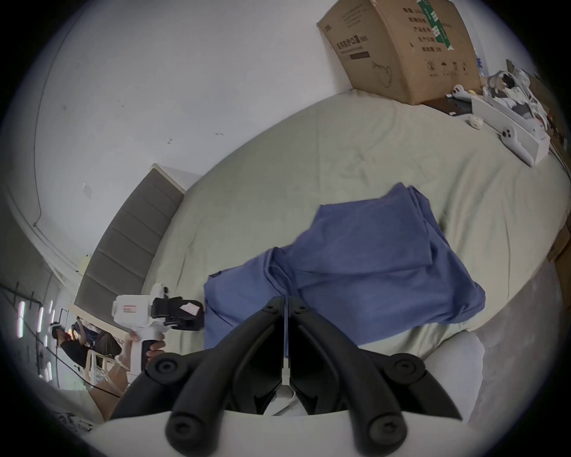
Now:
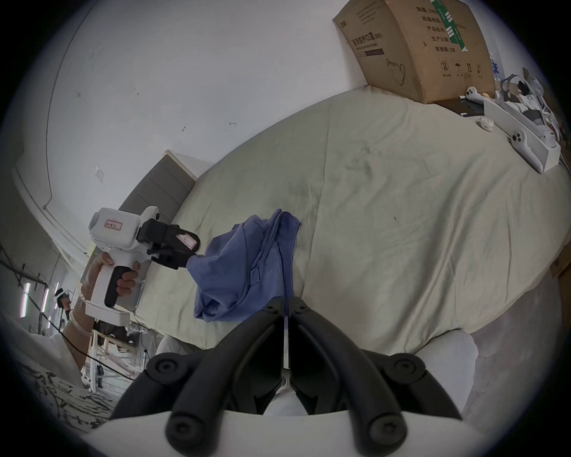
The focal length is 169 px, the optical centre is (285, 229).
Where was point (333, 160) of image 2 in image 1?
[327, 168]
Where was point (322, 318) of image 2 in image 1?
on the gripper
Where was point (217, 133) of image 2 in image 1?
[204, 144]
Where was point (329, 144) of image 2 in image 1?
[321, 152]
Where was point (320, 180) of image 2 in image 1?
[316, 190]
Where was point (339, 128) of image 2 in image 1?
[329, 135]
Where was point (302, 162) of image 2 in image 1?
[295, 171]
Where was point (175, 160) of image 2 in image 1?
[162, 174]
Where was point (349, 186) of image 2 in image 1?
[346, 195]
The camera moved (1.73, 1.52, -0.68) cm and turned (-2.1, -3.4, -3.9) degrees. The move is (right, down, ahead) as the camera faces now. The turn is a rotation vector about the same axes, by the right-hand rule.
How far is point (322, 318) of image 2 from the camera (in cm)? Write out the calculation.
In image 1: it moves with the camera, so can't triangulate
Estimated depth ≈ 7.9 cm
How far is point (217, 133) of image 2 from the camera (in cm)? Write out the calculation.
In image 1: (204, 144)
Lens distortion: too large to triangulate
Estimated depth ≈ 104.3 cm
